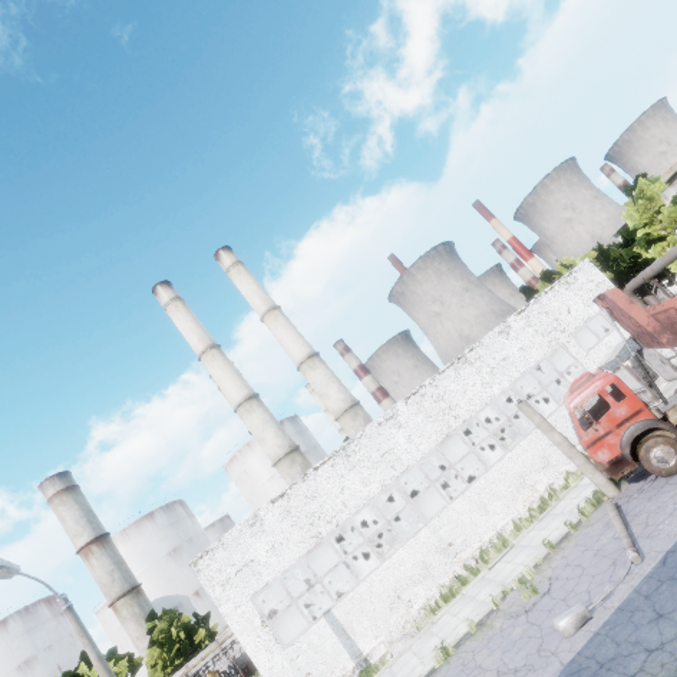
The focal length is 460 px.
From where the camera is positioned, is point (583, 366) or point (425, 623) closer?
point (425, 623)

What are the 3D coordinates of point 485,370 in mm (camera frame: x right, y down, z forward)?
(7662, 1813, 23447)

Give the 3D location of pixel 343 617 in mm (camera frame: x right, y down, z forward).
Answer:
(230, 11884, 18393)

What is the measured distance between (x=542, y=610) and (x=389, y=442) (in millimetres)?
10322

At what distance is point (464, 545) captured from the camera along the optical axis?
65.2 ft

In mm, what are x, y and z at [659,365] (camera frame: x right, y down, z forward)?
(17059, 1537, 23682)

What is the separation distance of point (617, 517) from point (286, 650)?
13721mm

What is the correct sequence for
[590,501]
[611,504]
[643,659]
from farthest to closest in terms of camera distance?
[590,501] → [611,504] → [643,659]

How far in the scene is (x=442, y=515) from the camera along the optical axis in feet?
66.8

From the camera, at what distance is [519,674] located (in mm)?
10287

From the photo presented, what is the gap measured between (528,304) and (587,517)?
12.7m

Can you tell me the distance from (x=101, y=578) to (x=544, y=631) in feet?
284

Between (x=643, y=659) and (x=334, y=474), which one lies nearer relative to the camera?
(x=643, y=659)

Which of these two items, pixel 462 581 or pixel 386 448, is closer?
pixel 462 581

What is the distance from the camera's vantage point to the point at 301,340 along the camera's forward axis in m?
44.2

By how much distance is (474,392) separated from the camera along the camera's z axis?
22921 mm

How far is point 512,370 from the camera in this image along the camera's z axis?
23.5 meters

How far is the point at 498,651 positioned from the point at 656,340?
35.2 ft

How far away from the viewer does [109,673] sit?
1275cm

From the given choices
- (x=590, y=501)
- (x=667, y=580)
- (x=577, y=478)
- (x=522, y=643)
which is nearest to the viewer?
(x=667, y=580)

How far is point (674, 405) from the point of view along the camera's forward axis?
14490 millimetres

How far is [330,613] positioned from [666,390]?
19.9m

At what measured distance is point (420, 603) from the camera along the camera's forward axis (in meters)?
18.8
